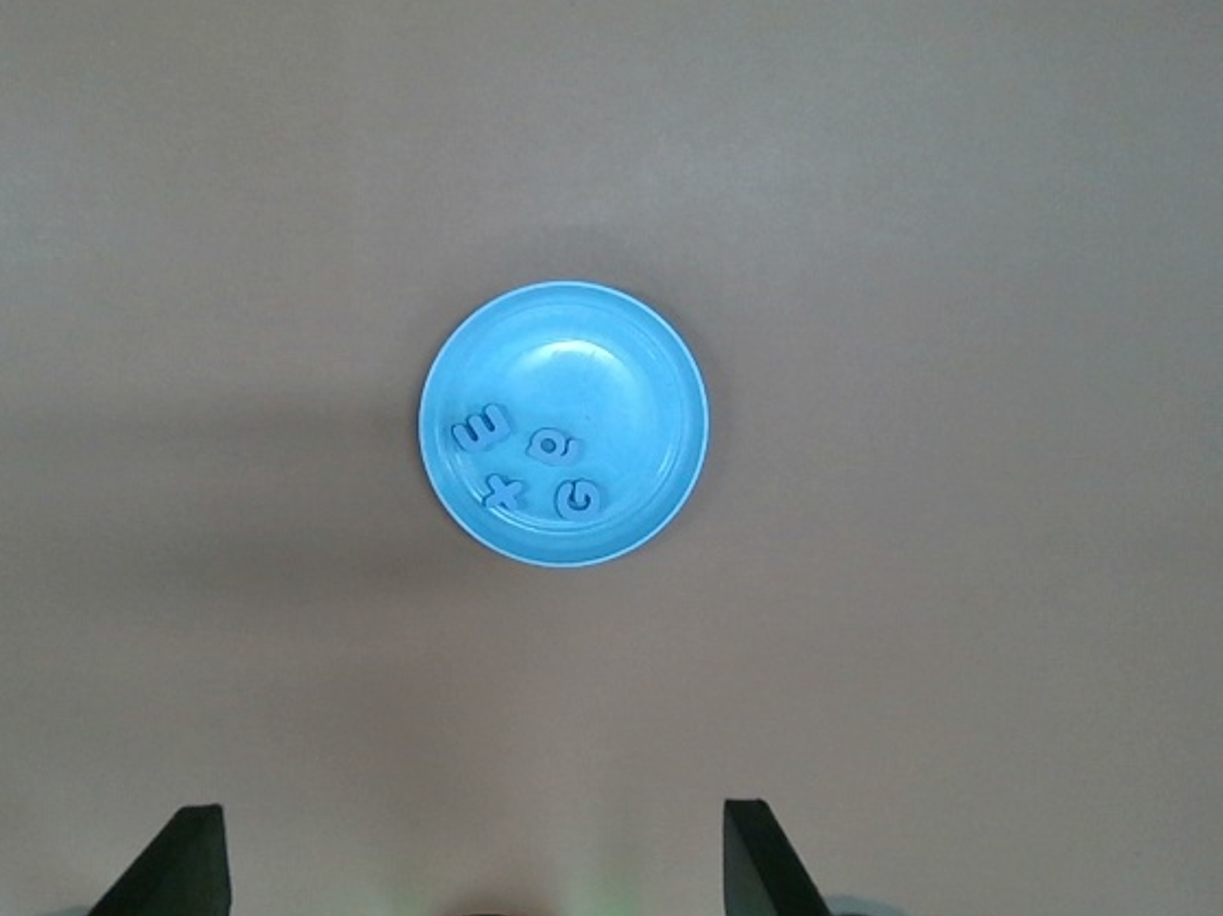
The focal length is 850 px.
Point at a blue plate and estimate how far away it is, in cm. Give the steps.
Position in the image: (561, 408)
Opposite edges: (419, 424), (707, 424)
Size in pixels = 707 - 419 = 288 px
True size ≈ 19.7 cm
Depth = focal length · true size / size in pixels = 850 · 19.7 / 288 = 58.1 cm
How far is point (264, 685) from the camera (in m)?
0.66
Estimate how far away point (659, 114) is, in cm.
54.6
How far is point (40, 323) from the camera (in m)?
0.59
